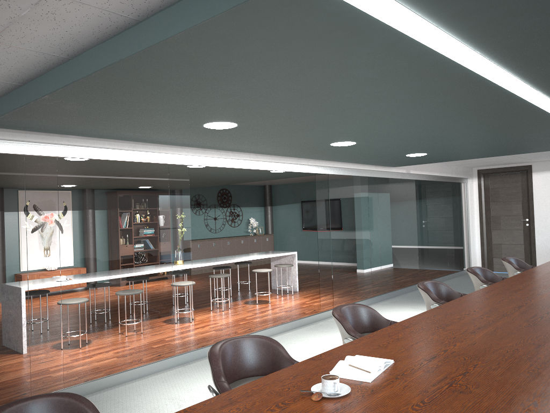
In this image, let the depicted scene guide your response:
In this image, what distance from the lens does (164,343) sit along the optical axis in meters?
4.34

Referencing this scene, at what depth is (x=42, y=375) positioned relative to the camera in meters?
3.54

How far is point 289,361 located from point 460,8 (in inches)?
65.9

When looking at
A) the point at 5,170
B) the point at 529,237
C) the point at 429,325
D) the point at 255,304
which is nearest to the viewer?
the point at 429,325

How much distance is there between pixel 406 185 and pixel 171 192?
474 cm

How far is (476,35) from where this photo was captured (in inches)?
72.9

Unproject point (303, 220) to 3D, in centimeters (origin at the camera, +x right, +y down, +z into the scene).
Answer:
(77, 39, 1302)

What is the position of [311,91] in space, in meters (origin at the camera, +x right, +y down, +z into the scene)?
(0.20, -0.63, 2.61)

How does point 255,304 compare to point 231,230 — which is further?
point 231,230

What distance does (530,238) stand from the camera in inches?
367

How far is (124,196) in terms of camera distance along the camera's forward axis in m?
4.10

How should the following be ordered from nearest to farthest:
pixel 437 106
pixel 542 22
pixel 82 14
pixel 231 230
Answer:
pixel 542 22 → pixel 82 14 → pixel 437 106 → pixel 231 230

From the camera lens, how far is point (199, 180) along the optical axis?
8.70 m

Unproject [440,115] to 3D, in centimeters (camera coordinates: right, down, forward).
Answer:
(118, -65, 341)

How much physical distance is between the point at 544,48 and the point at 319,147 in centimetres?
292

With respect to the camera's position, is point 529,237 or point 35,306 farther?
point 529,237

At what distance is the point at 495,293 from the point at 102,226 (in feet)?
10.4

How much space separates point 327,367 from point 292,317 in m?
4.36

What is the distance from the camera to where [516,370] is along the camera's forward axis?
1.91 m

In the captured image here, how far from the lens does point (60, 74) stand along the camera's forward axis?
237cm

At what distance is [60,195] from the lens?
3694mm

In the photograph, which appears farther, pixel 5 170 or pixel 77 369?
pixel 77 369

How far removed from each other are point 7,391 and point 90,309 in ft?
2.56
